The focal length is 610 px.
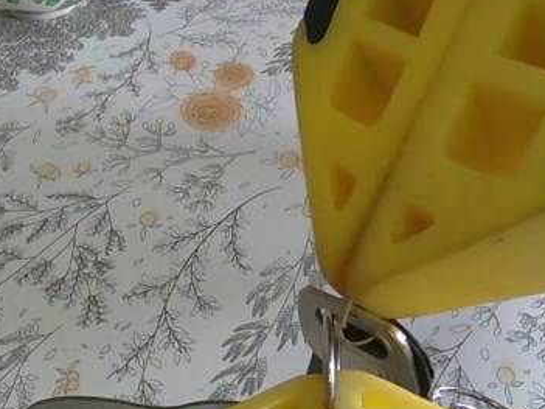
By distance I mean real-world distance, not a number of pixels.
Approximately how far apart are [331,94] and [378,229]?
2.1 centimetres

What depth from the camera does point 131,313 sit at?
29.9cm

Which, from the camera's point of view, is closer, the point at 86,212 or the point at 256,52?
the point at 86,212

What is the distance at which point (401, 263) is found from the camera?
0.248 ft

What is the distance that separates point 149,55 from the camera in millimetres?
432

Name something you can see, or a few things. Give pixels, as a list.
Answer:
- keyring (333,352)

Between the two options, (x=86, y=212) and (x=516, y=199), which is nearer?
(x=516, y=199)

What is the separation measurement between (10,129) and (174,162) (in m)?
0.102

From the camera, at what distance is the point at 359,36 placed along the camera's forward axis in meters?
0.082

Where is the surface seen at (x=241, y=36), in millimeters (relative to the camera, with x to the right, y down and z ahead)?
(-23, -127, 455)

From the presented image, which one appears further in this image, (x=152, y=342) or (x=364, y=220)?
(x=152, y=342)

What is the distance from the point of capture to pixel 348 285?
82 millimetres

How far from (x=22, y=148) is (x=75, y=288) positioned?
10.7cm

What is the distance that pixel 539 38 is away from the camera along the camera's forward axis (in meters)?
0.070

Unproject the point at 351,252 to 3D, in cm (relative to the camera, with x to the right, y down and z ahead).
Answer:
(1.1, 0.6, 8.1)

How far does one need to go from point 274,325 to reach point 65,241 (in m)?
0.118

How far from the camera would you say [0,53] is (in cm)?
42.0

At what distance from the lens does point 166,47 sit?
0.439 m
